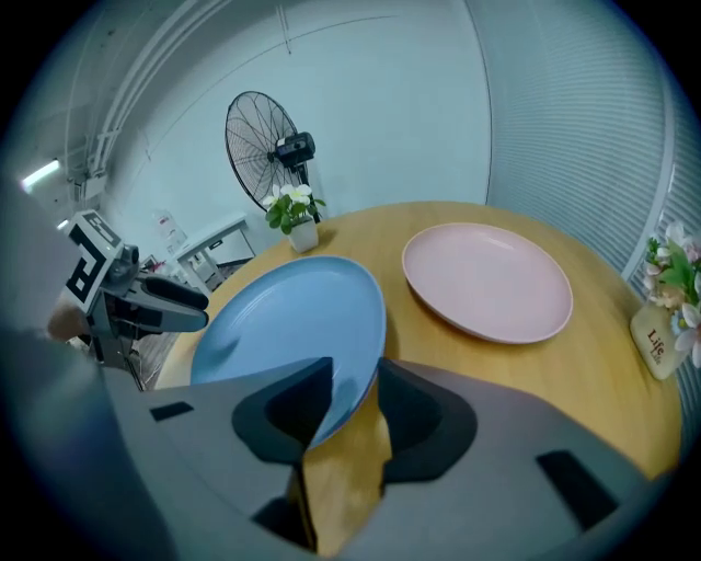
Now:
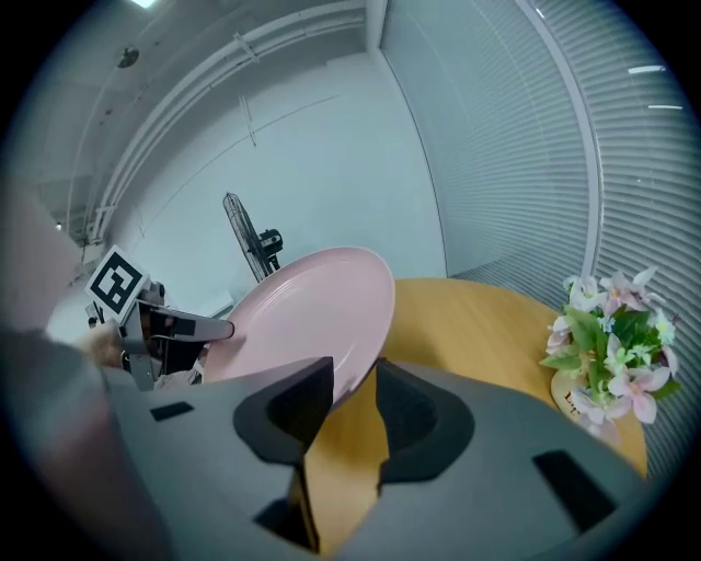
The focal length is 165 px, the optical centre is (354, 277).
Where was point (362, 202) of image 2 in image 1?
[409, 127]
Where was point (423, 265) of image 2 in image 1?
hidden
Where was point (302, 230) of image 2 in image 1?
[333, 148]
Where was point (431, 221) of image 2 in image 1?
[479, 168]
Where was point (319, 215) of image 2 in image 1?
[356, 133]
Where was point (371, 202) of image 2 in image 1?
[420, 130]
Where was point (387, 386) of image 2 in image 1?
on the gripper
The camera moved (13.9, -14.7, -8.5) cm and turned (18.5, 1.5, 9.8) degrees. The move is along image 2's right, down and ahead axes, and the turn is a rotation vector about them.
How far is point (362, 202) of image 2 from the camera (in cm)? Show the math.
In image 1: (409, 127)
Lens distortion: too large to triangulate
Estimated depth: about 130.2 cm
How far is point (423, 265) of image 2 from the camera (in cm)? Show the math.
In image 1: hidden, so can't triangulate
Estimated depth: about 140.8 cm
